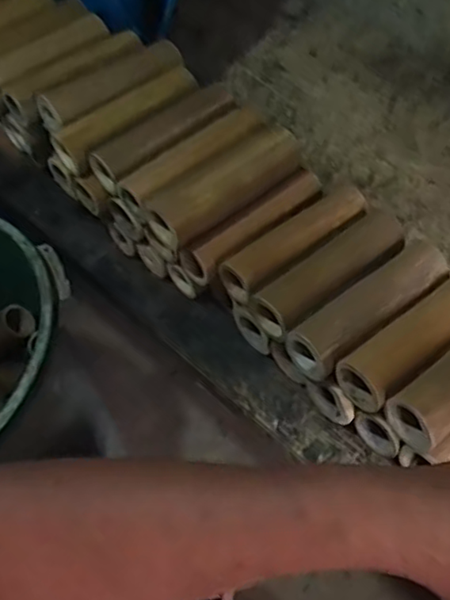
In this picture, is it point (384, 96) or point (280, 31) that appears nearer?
point (384, 96)

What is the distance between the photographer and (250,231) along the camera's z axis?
666mm

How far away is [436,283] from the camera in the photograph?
0.591 metres

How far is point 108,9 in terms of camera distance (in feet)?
3.009

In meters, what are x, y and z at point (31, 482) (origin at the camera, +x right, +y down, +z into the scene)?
(-0.098, 0.093, 0.318)

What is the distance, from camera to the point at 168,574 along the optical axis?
0.953 feet

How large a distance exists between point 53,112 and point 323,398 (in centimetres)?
44.3

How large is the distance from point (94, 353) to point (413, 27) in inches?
35.12

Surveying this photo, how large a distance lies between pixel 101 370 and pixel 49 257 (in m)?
0.583

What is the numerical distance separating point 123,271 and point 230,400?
211mm

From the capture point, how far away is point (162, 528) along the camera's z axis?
29.4 cm

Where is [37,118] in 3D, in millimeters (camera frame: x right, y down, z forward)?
(-226, -220, 771)

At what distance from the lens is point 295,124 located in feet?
2.979

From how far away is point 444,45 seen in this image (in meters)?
1.000

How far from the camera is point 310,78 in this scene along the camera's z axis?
3.225ft

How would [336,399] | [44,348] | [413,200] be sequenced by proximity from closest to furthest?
[336,399] < [44,348] < [413,200]

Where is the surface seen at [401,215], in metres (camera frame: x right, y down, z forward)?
(0.228, -0.109, 0.777)

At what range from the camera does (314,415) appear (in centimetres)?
61.5

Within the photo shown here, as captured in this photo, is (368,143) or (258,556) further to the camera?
(368,143)

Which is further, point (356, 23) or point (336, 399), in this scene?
point (356, 23)

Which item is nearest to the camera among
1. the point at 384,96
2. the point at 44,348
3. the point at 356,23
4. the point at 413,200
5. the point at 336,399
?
the point at 336,399

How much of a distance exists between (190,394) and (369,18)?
795 mm

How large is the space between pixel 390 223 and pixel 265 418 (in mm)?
245
